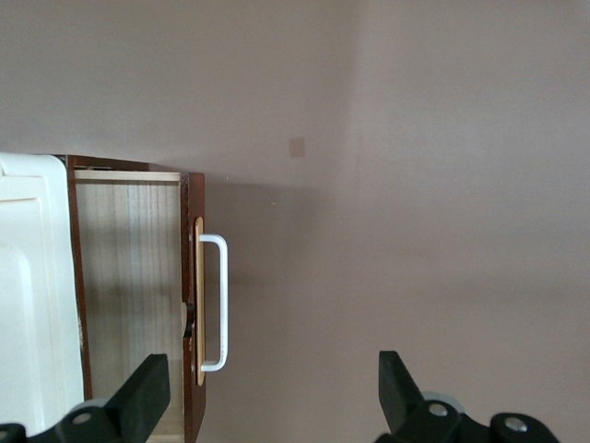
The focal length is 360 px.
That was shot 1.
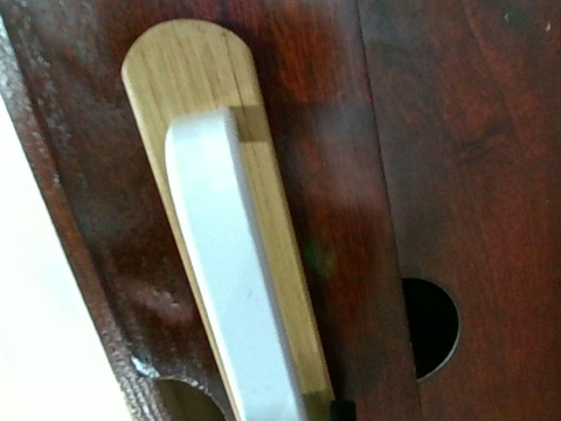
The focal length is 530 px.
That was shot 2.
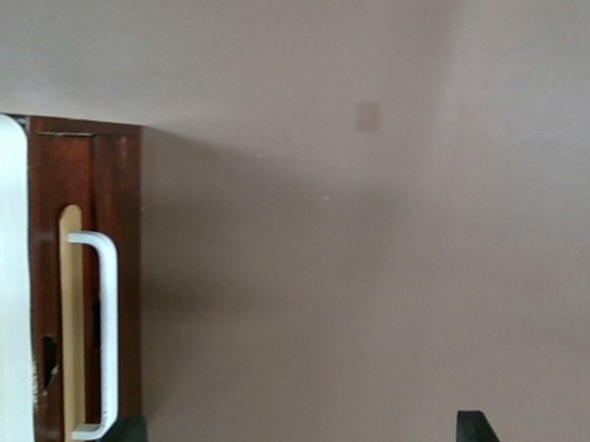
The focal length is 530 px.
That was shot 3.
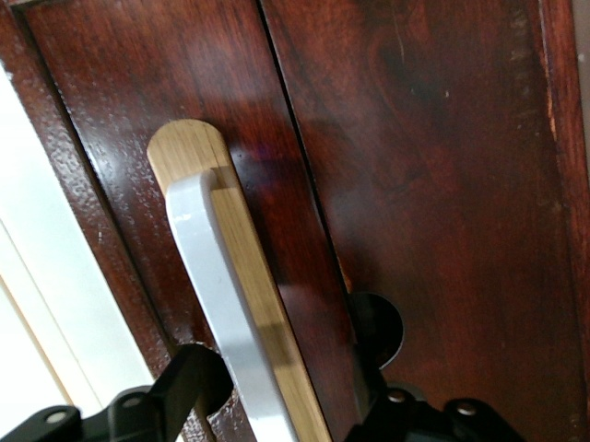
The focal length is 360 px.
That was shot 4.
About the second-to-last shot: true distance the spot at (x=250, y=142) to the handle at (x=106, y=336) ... 236 millimeters
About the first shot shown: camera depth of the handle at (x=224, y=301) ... 424 millimeters
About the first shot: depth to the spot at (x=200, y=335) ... 421 millimeters
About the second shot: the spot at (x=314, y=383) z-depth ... 151 millimeters
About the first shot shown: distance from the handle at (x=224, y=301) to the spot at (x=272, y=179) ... 217 millimeters
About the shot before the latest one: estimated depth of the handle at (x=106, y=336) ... 423 millimeters
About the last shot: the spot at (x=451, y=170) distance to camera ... 146 millimeters
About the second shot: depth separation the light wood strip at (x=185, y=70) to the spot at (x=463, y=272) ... 33 millimeters
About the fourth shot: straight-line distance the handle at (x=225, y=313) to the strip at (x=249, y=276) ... 26 millimeters
